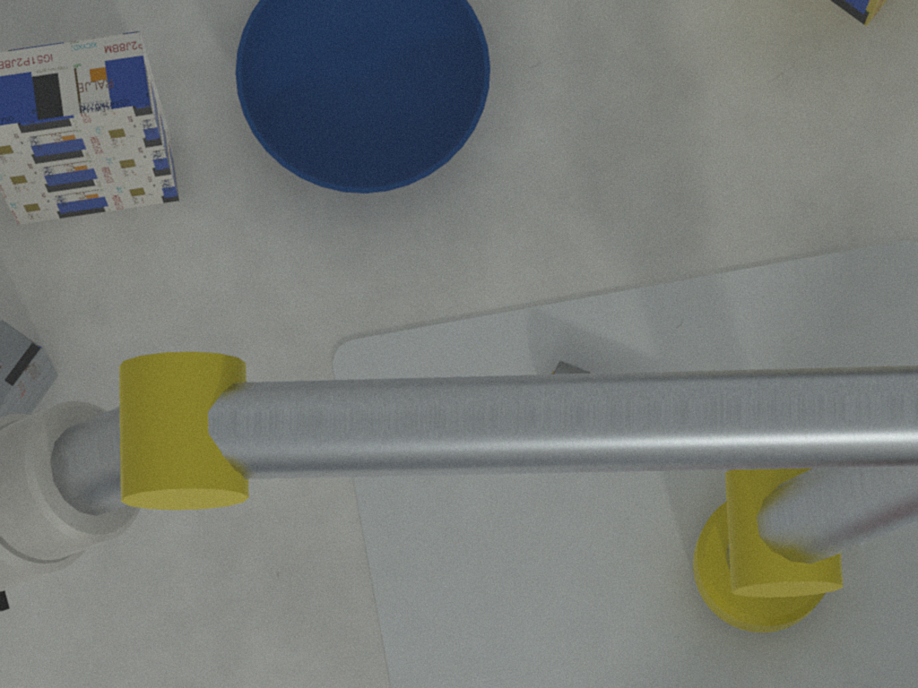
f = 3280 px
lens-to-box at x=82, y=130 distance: 162 centimeters
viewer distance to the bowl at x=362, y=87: 178 centimeters
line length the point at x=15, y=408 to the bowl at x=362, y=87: 26 centimeters
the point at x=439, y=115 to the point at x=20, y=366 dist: 27 centimeters
